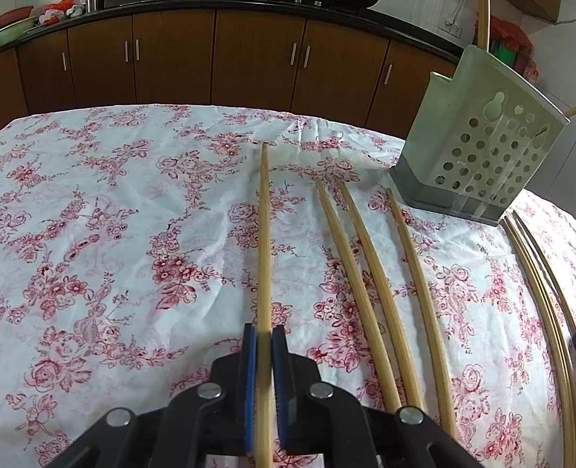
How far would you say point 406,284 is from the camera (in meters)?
0.167

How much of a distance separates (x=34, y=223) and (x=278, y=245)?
6.61 inches

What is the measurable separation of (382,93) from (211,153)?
1.289 meters

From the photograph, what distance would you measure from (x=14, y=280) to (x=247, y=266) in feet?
0.467

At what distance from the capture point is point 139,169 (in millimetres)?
197

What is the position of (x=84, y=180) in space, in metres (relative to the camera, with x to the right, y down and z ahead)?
(-0.152, -0.045, 0.180)

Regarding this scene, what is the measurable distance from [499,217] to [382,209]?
0.153m

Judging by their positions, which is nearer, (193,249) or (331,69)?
(193,249)

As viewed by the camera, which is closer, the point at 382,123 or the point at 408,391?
the point at 408,391

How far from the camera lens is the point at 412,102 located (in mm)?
1253

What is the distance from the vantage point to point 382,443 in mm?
58

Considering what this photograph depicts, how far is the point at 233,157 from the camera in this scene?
22.7 cm

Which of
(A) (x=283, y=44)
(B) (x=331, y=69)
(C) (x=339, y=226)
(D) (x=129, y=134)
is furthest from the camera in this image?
(B) (x=331, y=69)

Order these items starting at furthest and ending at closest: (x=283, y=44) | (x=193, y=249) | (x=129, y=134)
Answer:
(x=283, y=44)
(x=129, y=134)
(x=193, y=249)

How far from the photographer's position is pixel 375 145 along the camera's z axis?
0.979 feet

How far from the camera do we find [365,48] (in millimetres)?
1077

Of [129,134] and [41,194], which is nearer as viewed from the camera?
[41,194]

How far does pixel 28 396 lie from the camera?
0.075 meters

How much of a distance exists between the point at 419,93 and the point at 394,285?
1.405m

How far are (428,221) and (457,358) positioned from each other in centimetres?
11.9

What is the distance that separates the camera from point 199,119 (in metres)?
0.270

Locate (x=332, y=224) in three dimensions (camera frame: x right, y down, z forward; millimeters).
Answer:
(29, -7, 189)

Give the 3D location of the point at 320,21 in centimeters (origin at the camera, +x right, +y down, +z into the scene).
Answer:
(15.9, -90.8, 99.3)
